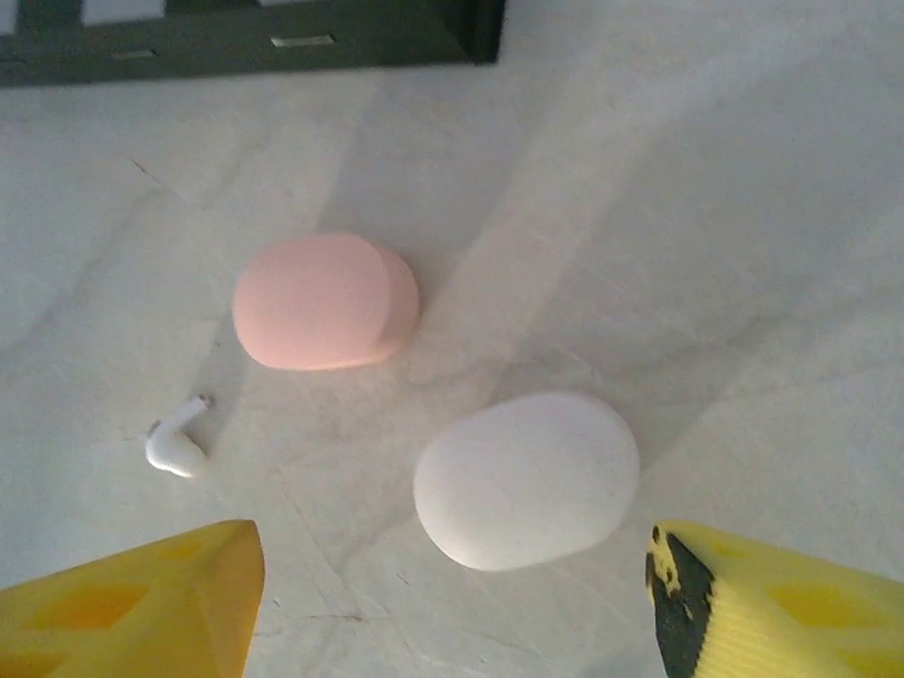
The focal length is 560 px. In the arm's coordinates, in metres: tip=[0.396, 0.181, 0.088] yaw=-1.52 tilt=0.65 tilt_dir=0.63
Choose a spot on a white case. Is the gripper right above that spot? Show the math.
White case: pixel (527, 480)
Where the gripper would land: (527, 496)
Offset right in the image ~ 0.000 m
Offset up in the image ~ 0.003 m
Image right, in the arm's axes = (cos(yaw), sin(yaw)) = (cos(-1.52), sin(-1.52)) = (0.051, -0.999)
Image up, in the arm's axes = (-sin(yaw), cos(yaw)) = (0.999, 0.051)
Move = offset right * image right + offset up * image up = 0.000 * (0.051, -0.999) + 0.003 * (0.999, 0.051) = (0.003, 0.000) m
Goal = tip + move = (0.396, 0.181) + (0.003, 0.000) = (0.399, 0.181) m
Length of the move = sqrt(0.003**2 + 0.000**2) = 0.003 m
Lined up (within 0.02 m)? 0.003 < 0.02, so yes
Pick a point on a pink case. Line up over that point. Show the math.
Pink case: pixel (325, 301)
Where the gripper would land: (527, 496)
Offset right in the image ~ -0.059 m
Offset up in the image ~ 0.052 m
Image right, in the arm's axes = (cos(yaw), sin(yaw)) = (cos(-1.52), sin(-1.52)) = (0.051, -0.999)
Image up, in the arm's axes = (-sin(yaw), cos(yaw)) = (0.999, 0.051)
Move = offset right * image right + offset up * image up = -0.059 * (0.051, -0.999) + 0.052 * (0.999, 0.051) = (0.049, 0.062) m
Goal = tip + move = (0.396, 0.181) + (0.049, 0.062) = (0.445, 0.243) m
Length of the move = sqrt(0.049**2 + 0.062**2) = 0.079 m
Already lined up (within 0.02 m)? 0.079 >= 0.02, so no
